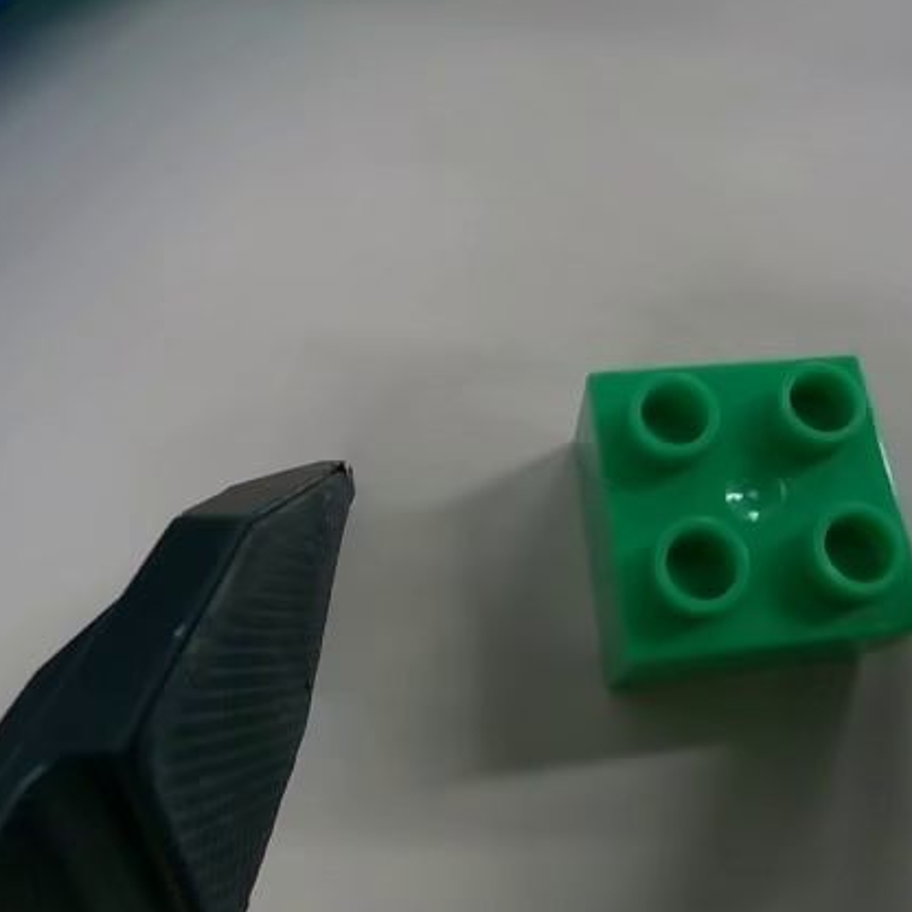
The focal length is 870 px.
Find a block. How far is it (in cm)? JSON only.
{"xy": [750, 516], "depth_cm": 9.2}
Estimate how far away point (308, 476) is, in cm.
9.0
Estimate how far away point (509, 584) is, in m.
0.106
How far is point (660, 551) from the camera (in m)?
0.087
